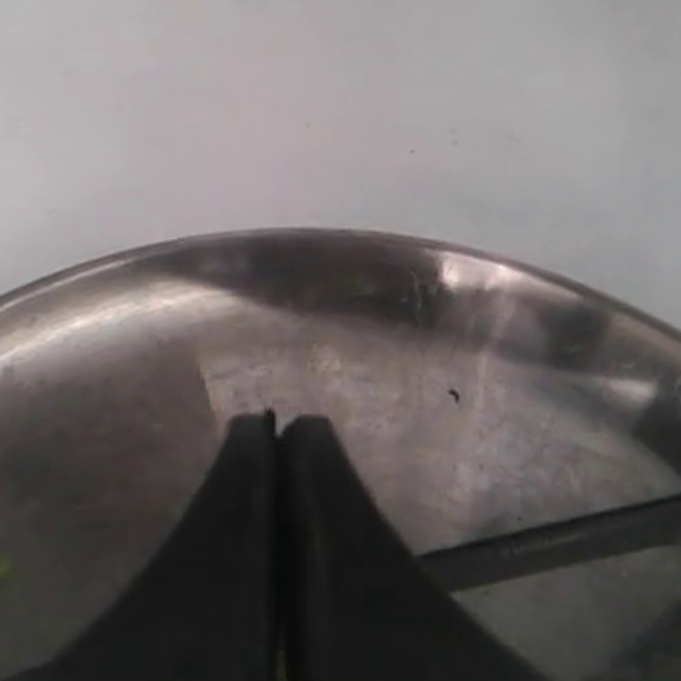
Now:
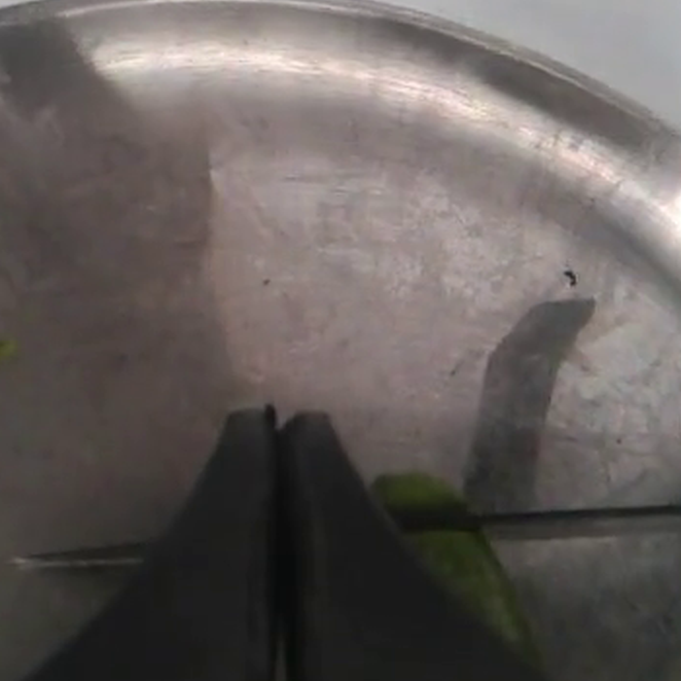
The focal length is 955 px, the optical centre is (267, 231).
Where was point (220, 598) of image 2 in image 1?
on the gripper
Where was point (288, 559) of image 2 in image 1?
on the gripper
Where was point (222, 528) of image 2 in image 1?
on the gripper
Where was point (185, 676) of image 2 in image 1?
on the gripper
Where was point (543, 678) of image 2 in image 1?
on the gripper
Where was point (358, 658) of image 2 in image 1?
on the gripper
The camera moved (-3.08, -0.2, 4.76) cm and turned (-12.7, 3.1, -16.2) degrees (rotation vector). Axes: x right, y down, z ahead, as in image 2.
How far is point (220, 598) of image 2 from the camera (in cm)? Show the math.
Same point in image 1: it moves with the camera, so can't triangulate
Depth ≈ 7.7 cm
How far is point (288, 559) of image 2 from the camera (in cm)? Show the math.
Same point in image 1: it moves with the camera, so can't triangulate
Depth ≈ 9.3 cm
